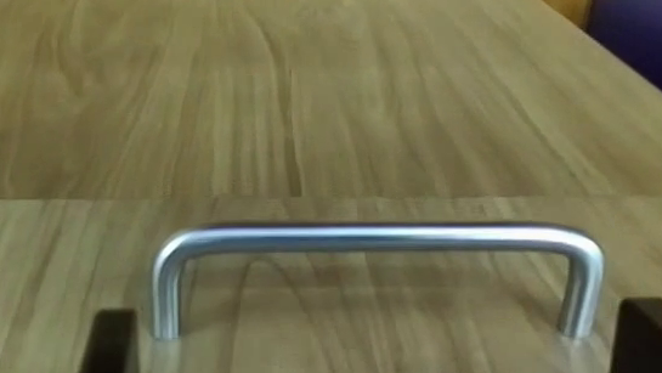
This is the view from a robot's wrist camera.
Next: depth of the spot at pixel x=232, y=16 minus depth of the spot at pixel x=6, y=103.
=> 17.5 centimeters
Next: depth of the spot at pixel x=184, y=159 minus depth of the spot at pixel x=125, y=366.
=> 29.6 centimeters
Next: depth of the spot at pixel x=4, y=24 minus depth of the spot at pixel x=413, y=320.
=> 39.5 centimeters
Would you say the spot at pixel x=5, y=233 sits under 46 centimeters away from the camera?
=> Yes
If you stretched a string from the spot at pixel x=5, y=233 straight to the spot at pixel x=232, y=16, how long would it be?
=> 42.6 centimeters
